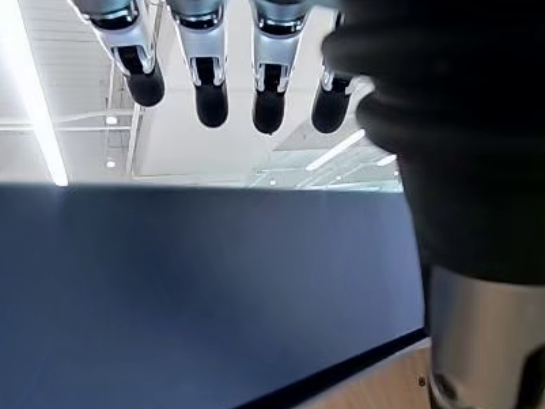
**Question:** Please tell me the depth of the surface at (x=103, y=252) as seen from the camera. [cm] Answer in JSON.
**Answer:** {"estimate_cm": 11.2}

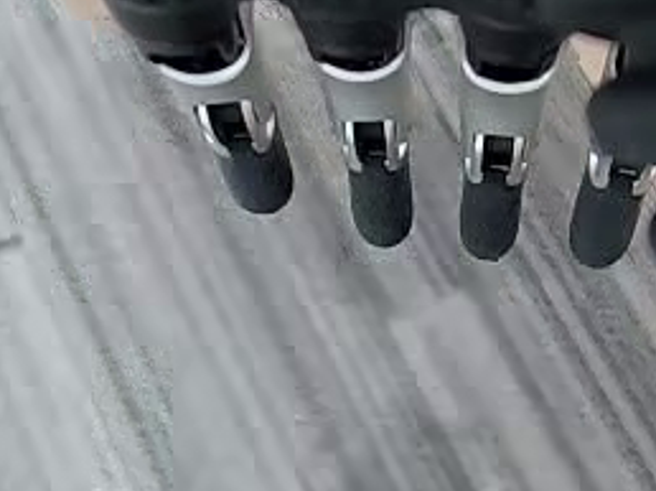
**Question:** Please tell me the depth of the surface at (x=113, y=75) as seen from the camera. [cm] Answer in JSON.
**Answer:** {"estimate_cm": 78.5}

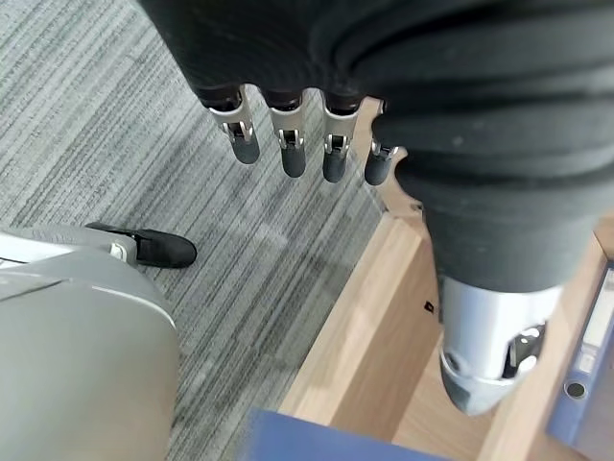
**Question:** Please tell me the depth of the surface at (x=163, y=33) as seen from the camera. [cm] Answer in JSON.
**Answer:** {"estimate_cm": 7.4}

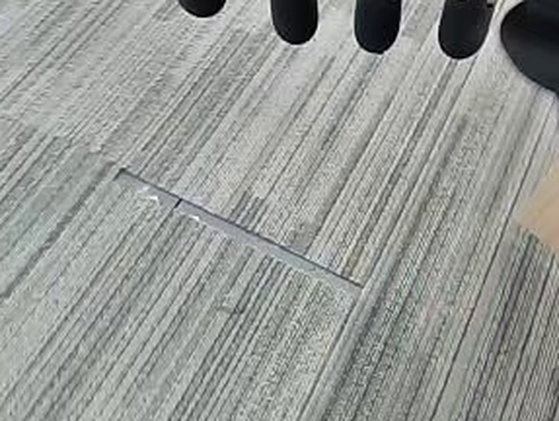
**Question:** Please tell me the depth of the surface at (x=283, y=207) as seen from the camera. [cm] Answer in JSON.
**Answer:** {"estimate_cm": 70.0}

